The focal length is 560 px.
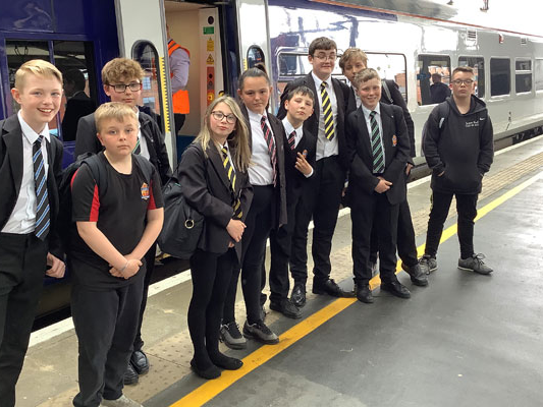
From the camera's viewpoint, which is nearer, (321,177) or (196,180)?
(196,180)

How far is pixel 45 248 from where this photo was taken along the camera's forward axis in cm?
252

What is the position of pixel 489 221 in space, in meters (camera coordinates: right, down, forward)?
(2.59, 0.21, 6.69)

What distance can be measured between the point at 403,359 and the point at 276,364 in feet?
2.57

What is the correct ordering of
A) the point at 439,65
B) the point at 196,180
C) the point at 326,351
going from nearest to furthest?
1. the point at 196,180
2. the point at 326,351
3. the point at 439,65

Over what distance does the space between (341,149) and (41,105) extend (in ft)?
8.11

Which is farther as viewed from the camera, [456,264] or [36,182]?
[456,264]

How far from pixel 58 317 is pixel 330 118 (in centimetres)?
266

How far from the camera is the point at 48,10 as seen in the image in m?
3.96

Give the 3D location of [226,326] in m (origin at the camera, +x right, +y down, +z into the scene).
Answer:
(-0.30, 0.81, 3.68)

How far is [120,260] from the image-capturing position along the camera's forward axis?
255 centimetres

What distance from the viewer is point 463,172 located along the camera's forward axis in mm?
4851

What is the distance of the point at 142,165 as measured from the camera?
268 centimetres

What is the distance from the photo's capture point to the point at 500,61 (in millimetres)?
12826

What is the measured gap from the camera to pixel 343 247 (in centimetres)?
583

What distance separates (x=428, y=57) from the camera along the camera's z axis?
957 centimetres

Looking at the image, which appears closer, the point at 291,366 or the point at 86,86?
the point at 291,366

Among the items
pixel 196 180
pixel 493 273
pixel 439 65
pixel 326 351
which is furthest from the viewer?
pixel 439 65

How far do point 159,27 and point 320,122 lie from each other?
1.62 m

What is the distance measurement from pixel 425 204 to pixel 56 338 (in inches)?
212

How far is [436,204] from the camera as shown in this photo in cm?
507

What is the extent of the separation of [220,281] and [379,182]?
1603 mm

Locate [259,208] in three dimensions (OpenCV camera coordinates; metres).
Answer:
(-0.08, 0.03, 3.46)
